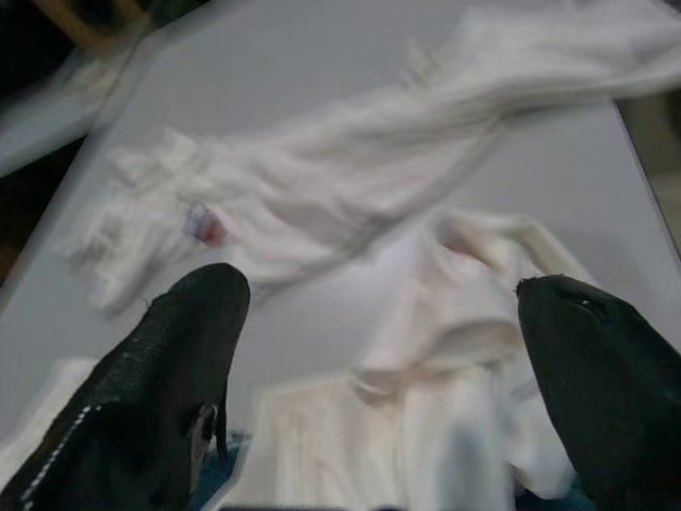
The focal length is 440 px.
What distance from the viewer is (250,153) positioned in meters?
0.43

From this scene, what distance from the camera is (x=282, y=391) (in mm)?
292

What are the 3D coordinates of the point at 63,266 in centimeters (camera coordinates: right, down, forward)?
(-34.5, 1.0, 52.4)

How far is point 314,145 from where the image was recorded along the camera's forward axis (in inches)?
14.48

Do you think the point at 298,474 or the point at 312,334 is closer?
the point at 298,474

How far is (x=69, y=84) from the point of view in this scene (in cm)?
95.1

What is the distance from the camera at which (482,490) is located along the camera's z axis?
16.4 cm

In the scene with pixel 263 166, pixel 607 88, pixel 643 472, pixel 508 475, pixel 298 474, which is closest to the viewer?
pixel 643 472

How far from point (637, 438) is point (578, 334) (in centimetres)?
1.9

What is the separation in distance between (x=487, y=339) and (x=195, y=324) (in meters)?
0.15

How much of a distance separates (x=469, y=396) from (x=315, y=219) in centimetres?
20.2

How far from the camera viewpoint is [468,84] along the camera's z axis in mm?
329

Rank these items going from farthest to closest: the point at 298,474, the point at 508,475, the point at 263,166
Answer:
the point at 263,166 → the point at 298,474 → the point at 508,475

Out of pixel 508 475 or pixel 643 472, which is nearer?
pixel 643 472

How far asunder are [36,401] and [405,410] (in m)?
0.36

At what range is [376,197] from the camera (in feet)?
1.08

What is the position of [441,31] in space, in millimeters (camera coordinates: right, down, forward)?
(97, -228, 429)

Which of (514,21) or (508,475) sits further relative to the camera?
(514,21)

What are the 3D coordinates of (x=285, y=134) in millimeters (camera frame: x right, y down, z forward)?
(-53, -112, 390)

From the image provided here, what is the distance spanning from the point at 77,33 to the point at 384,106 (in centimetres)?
103.5

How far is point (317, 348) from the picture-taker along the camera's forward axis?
0.30 metres

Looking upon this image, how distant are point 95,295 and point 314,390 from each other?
31.0 centimetres

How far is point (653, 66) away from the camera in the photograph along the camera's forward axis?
0.959 ft
